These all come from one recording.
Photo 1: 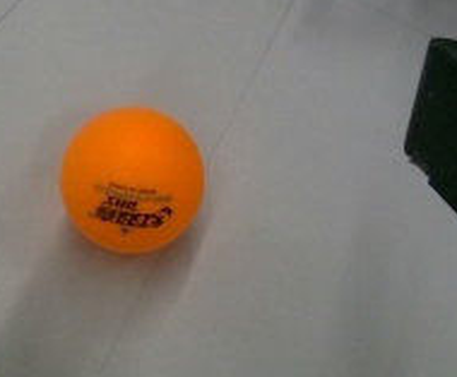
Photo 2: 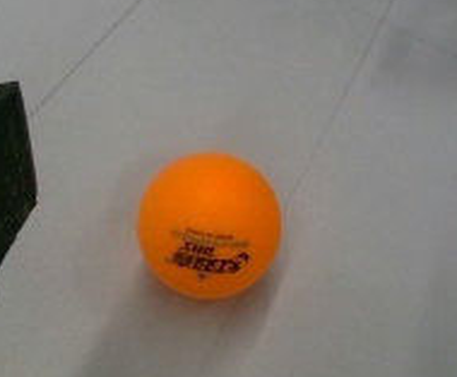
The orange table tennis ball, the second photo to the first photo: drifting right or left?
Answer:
left
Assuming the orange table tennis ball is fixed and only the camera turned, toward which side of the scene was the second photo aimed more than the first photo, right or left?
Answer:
left
